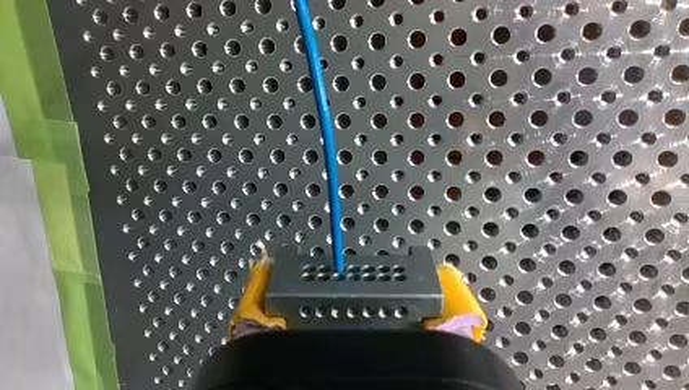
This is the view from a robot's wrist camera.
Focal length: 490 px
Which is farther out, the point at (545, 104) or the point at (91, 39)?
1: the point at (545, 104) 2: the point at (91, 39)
2: the point at (91, 39)
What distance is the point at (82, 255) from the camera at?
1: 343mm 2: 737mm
1: 343mm
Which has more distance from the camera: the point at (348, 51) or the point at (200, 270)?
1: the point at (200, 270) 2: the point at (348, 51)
1: the point at (200, 270)
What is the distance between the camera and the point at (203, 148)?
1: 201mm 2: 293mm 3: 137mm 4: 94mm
2: 293mm
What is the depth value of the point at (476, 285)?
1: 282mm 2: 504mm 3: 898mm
1: 282mm
